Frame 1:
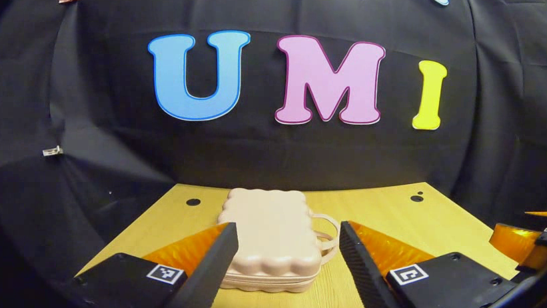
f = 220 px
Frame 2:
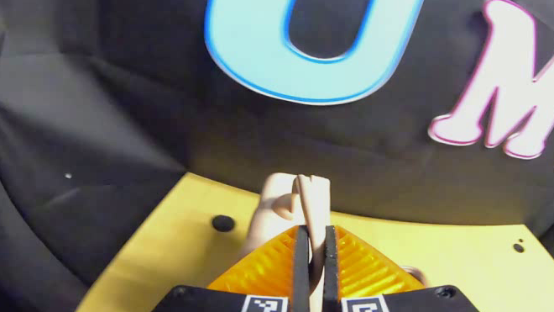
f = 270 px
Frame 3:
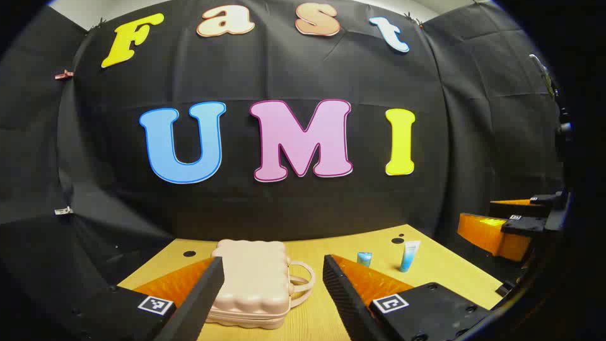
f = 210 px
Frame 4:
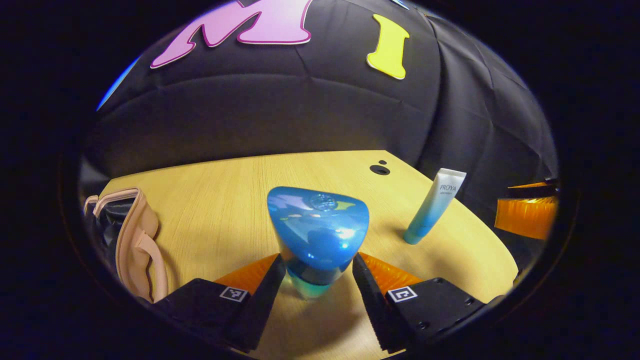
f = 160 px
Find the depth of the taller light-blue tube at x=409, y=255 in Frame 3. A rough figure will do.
502 mm
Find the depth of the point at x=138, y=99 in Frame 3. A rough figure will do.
552 mm
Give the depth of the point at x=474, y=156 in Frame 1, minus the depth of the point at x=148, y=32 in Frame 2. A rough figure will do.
334 mm
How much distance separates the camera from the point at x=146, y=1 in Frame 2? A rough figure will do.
322 mm
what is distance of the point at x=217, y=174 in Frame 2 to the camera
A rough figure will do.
613 mm
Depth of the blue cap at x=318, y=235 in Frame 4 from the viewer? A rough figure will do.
72 mm
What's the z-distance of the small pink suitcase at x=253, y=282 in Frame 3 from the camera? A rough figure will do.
371 mm
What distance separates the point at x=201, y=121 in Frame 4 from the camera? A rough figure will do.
263 mm
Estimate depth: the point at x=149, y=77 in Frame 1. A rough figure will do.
579 mm
